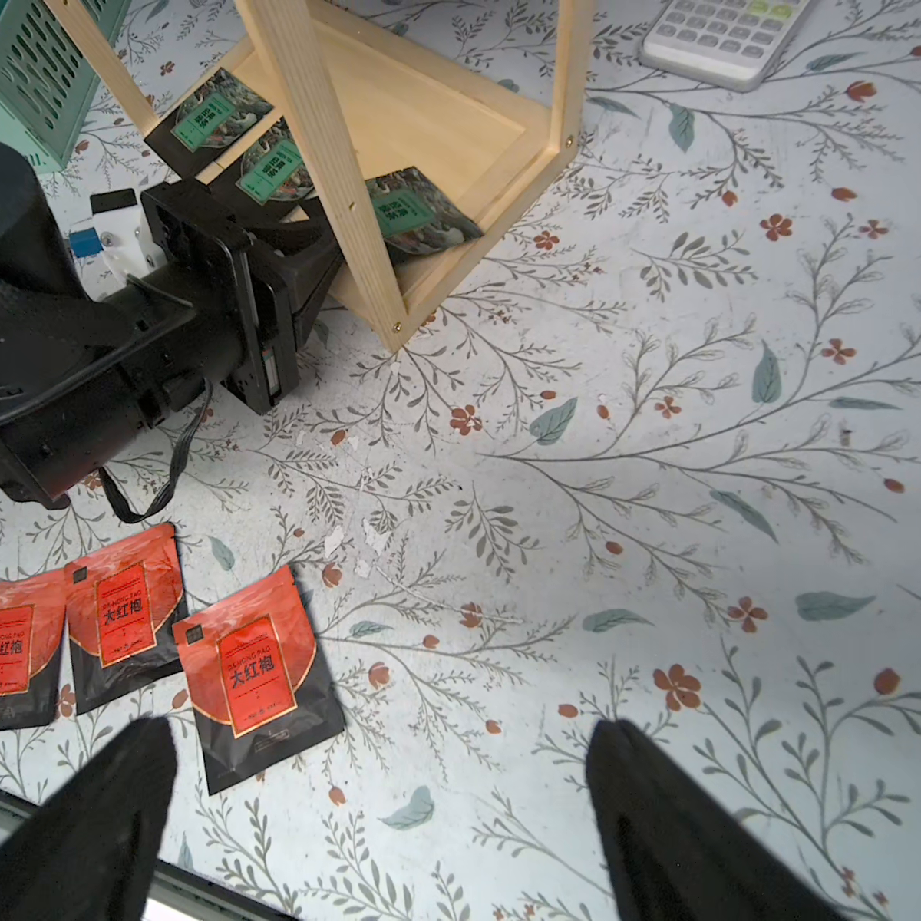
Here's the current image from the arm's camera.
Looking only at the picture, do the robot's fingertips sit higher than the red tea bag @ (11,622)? no
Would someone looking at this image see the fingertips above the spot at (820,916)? yes
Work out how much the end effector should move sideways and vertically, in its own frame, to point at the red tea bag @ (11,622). 24.6 cm left; 15.6 cm down
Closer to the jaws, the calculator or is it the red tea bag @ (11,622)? the red tea bag
